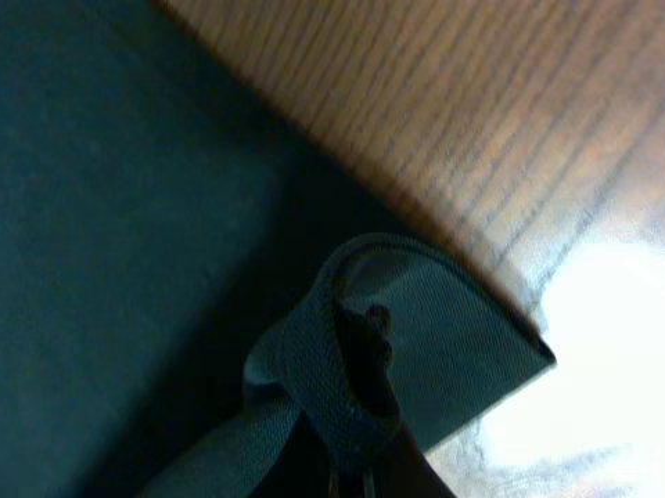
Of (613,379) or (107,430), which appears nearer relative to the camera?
(613,379)

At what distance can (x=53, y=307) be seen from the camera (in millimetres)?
195

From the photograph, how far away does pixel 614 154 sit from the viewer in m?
0.126

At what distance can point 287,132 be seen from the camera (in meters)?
0.147

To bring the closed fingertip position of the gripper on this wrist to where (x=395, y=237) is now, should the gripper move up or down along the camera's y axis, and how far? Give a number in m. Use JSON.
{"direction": "up", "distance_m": 0.038}

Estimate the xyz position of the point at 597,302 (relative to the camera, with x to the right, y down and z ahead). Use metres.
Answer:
(0.085, 0.017, 0.140)

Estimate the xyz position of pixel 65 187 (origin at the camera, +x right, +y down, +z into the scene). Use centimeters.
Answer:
(-10.2, -2.4, 17.5)

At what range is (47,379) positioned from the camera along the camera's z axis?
0.208m

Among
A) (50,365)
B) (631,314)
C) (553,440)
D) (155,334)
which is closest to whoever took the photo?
(631,314)

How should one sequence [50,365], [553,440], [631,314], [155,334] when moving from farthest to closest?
[50,365] → [155,334] → [553,440] → [631,314]

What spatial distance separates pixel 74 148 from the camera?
16.8 cm

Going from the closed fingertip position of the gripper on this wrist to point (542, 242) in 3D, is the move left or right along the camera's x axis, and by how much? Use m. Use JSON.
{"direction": "right", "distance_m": 0.063}

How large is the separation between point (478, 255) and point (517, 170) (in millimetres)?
29

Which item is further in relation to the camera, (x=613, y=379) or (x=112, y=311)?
(x=112, y=311)

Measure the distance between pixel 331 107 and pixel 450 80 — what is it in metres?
0.037

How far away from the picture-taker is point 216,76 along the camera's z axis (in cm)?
14.7

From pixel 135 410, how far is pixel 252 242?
0.326 feet

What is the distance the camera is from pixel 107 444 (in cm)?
20.8

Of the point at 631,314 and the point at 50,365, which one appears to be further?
the point at 50,365

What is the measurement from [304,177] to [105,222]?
8.3cm

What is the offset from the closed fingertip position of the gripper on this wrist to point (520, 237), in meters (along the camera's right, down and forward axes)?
(0.056, -0.038, 0.045)

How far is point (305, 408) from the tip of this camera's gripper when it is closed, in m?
0.018

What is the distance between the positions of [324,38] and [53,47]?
97mm

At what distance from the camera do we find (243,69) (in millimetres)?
144

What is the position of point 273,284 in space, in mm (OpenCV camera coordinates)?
(-21, 13, 165)

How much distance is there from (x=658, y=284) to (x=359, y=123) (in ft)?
0.344

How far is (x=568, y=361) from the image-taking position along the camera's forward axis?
0.149 m
